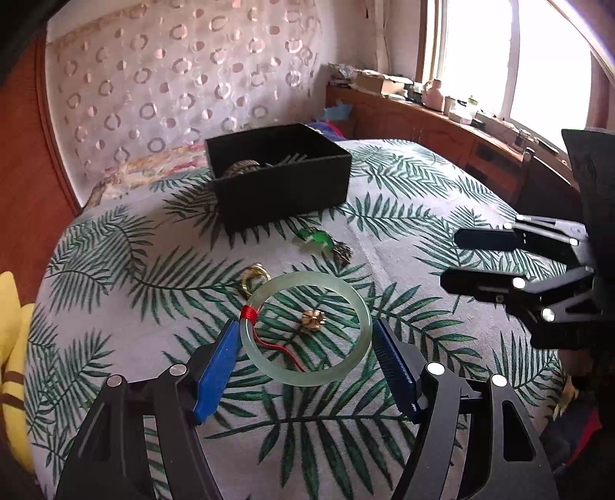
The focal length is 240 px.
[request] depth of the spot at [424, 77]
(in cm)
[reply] 130.0cm
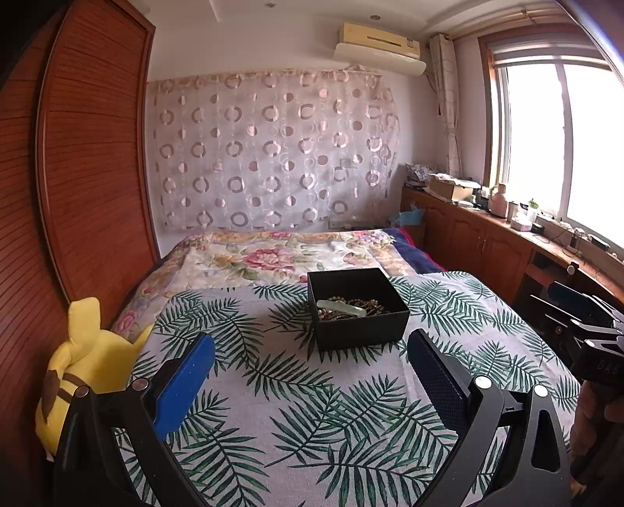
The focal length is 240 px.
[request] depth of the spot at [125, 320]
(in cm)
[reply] 64.3cm
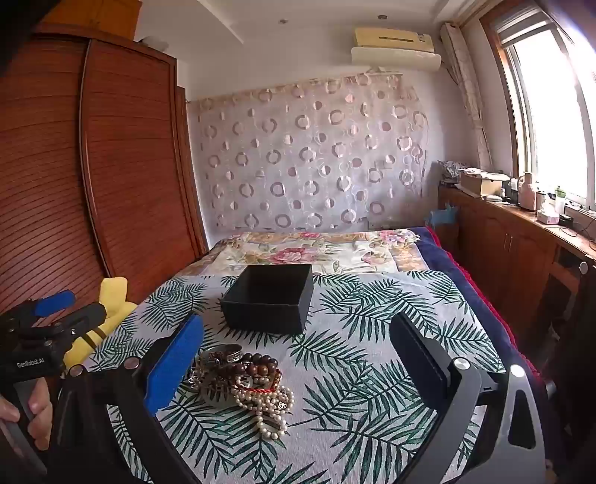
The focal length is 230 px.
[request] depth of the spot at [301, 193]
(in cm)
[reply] 217.4cm
